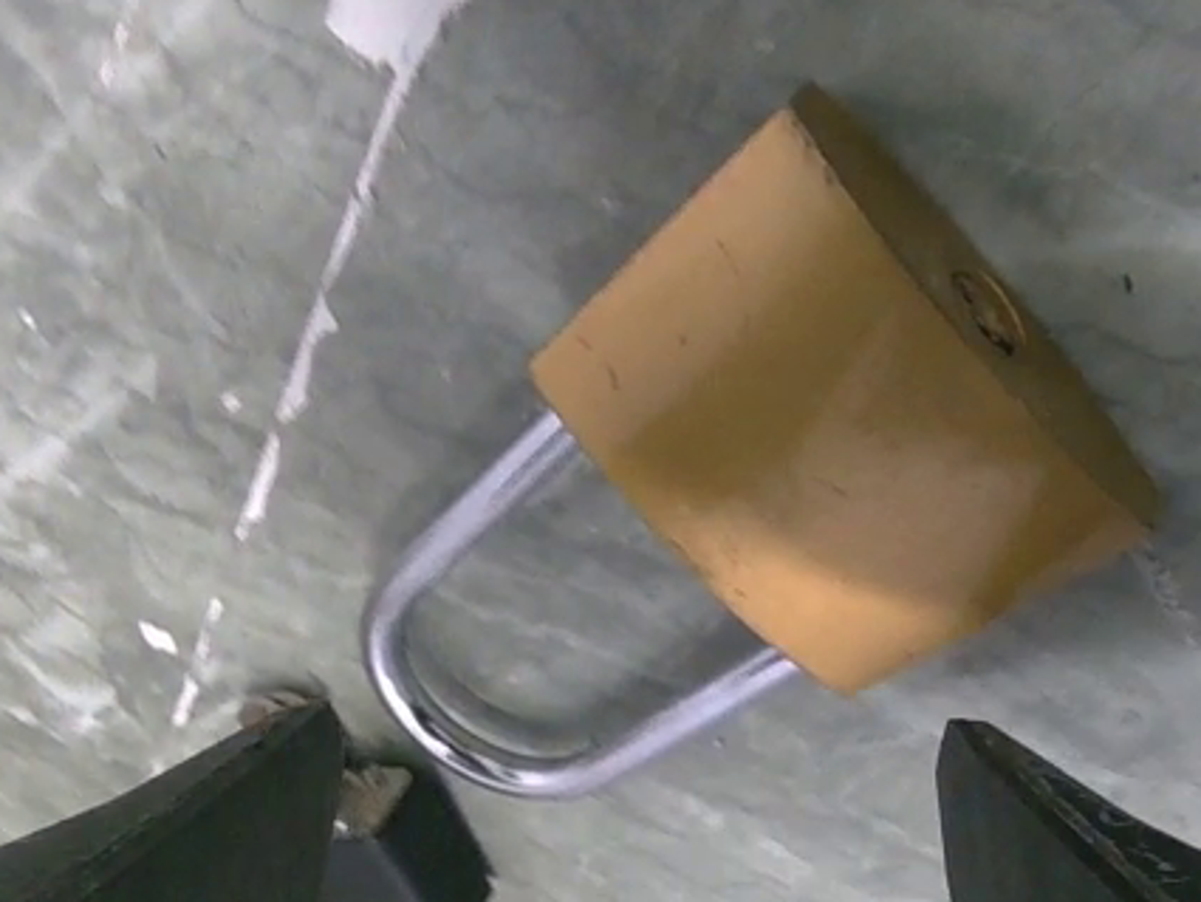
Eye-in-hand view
Query: Poking the padlock so it moves toward the image's vertical centre line: left or right side?
Result: right
Query: Should a person facing the camera turn right to look at the padlock?
Result: no
